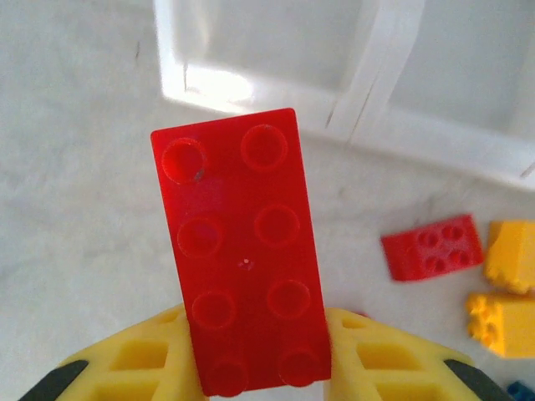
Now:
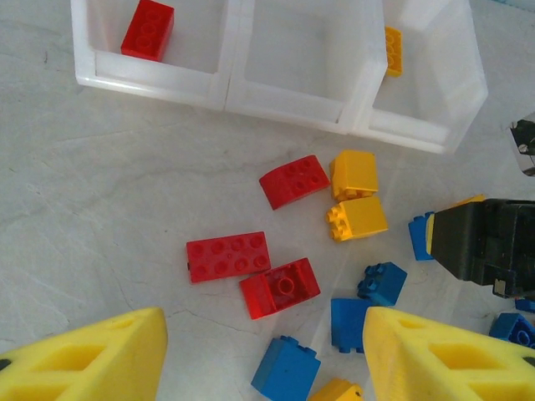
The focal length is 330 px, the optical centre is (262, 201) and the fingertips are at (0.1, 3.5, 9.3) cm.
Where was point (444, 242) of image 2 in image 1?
out of view
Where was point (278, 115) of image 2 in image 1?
[429, 159]
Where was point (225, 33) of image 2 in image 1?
[370, 39]
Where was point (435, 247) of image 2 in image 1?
out of view
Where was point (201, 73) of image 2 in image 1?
[324, 92]
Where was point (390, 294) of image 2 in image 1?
out of view
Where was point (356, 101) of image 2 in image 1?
out of view
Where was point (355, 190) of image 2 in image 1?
[527, 287]
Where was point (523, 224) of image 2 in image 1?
out of view
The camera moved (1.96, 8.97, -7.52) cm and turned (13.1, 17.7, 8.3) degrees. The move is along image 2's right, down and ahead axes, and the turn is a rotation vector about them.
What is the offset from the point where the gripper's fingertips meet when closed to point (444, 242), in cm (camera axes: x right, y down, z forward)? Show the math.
Same point in image 1: out of view, so can't triangulate
Depth ≈ 25.8 cm
Right of the camera ≈ 14.4 cm
Down from the camera ≈ 3.3 cm
From the fingertips = (right, down, depth) - fingertips = (14.4, 3.3, 25.8) - (0.1, 3.5, 9.3) = (14.3, -0.2, 16.5) cm
Between the fingers? no
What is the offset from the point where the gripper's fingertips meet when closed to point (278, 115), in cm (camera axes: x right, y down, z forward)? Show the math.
Same point in image 1: (429, 159)
Lens distortion: small
With the camera's turn undone = (429, 159) rotated by (-13.1, -17.7, -8.3) degrees = (313, 221)
Disparity in y = 221 - 115 = 106 px
Pixels from centre = 221 - 201 = 20 px
Depth = (focal length × move down - pixels from centre × move ahead) / disparity = (330 × 8.97 - 20 × (-7.52)) / 106 = (2960.1 - (-150.4)) / 106 = 3110.5 / 106 = 29.3 cm
Right of the camera = (x - centre x) × depth / focal length = (278 - 262) × 29.3 / 330 = 1.4 cm
Down from the camera = (y - centre y) × depth / focal length = (115 - 201) × 29.3 / 330 = -7.6 cm
From the fingertips = (right, down, depth) - fingertips = (1.4, -7.6, 29.3) - (0.1, 3.5, 9.3) = (1.3, -11.1, 20.0) cm
Between the fingers? no
